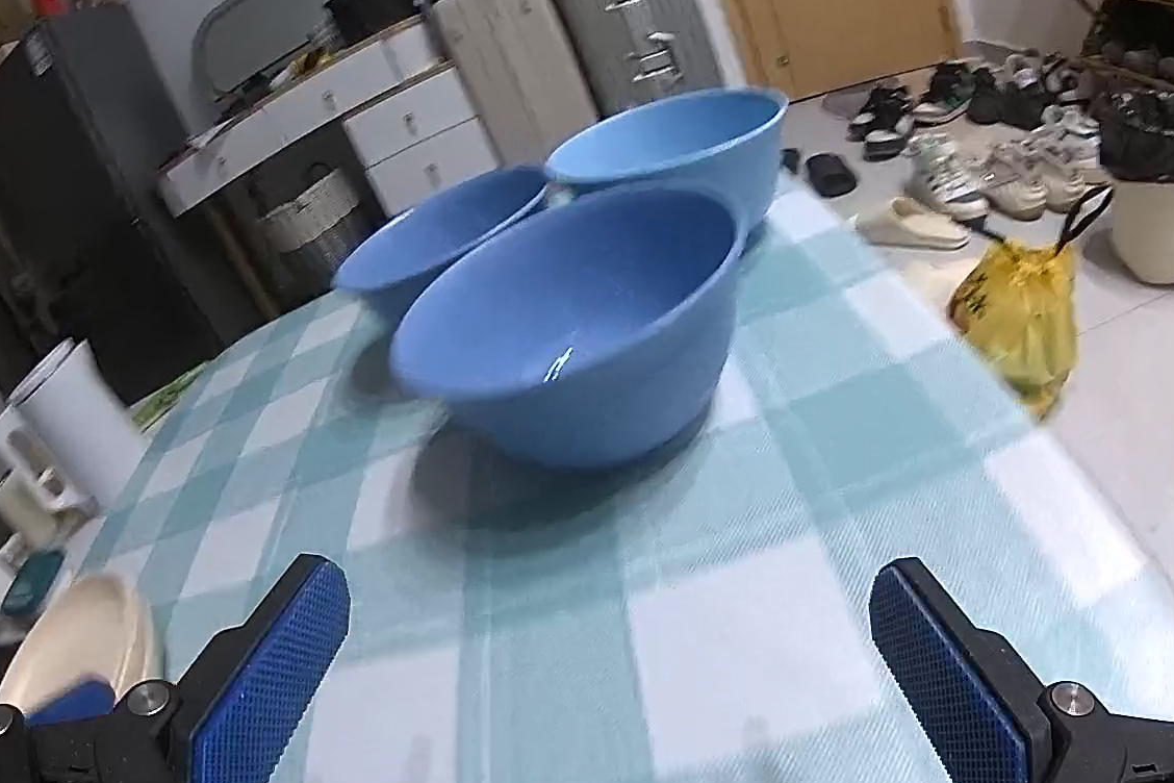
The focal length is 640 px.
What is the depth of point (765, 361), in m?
0.320
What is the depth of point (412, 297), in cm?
37.1
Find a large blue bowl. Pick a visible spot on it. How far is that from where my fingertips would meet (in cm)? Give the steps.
Where the fingertips would meet: at (614, 562), depth ≈ 12.9 cm
Large blue bowl: at (600, 320), depth ≈ 35.4 cm
Forward = object depth - fingertip depth = 35.4 - 12.9 = 22.5 cm
Right of the fingertips ≈ -0.6 cm
Down from the fingertips ≈ -7.3 cm
Distance = √(forward² + right² + down²) = √(22.5² + (-0.6)² + (-7.3)²) = 23.7 cm
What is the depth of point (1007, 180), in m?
1.075
